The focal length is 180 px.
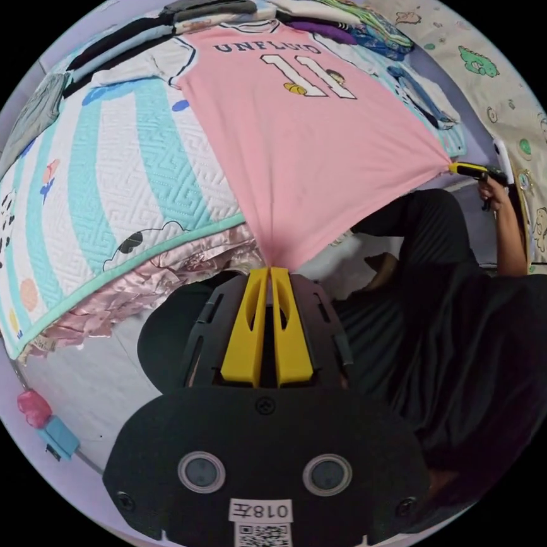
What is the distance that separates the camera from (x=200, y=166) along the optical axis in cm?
22.6

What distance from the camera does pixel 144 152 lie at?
0.634 feet

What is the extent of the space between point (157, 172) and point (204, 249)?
163mm

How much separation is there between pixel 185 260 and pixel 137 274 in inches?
4.10

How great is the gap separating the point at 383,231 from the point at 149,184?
2.531 ft

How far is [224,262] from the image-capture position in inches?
22.83

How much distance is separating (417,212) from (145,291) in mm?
786

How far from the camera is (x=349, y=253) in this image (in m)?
0.980

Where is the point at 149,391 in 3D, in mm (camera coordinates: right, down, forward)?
(-741, 711, 759)

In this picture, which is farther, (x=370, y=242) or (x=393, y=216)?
(x=370, y=242)

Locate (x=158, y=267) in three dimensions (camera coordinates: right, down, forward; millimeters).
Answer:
(-215, -10, 291)

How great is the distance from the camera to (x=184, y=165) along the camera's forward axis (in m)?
0.217

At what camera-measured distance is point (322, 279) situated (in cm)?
94.2

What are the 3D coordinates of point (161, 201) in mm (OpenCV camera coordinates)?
(-166, -106, 218)

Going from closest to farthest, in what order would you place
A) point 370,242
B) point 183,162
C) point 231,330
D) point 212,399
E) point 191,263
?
1. point 212,399
2. point 231,330
3. point 183,162
4. point 191,263
5. point 370,242

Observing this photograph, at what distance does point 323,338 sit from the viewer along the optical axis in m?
0.076

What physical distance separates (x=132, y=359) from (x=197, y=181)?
1046mm

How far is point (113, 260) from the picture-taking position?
21.0 cm

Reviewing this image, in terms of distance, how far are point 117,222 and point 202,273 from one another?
313 millimetres

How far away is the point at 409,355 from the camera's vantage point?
8.41 inches

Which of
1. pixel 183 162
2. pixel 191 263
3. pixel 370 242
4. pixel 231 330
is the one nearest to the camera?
pixel 231 330

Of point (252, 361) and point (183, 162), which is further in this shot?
point (183, 162)
